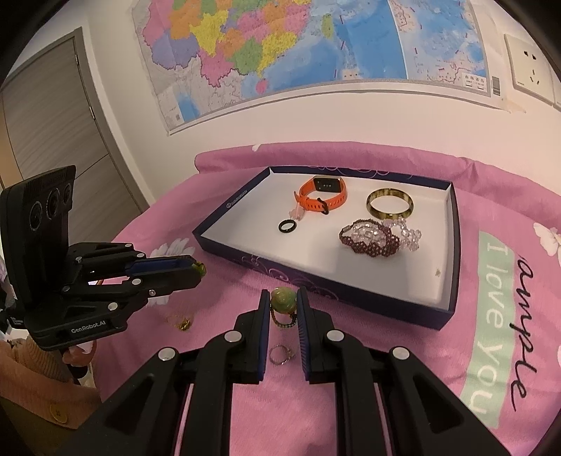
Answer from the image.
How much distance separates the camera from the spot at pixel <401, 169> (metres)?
0.290
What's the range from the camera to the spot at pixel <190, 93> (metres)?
0.463
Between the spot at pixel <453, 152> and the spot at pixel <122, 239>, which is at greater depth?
spot at pixel <122, 239>
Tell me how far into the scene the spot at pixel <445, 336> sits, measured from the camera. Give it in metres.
0.121
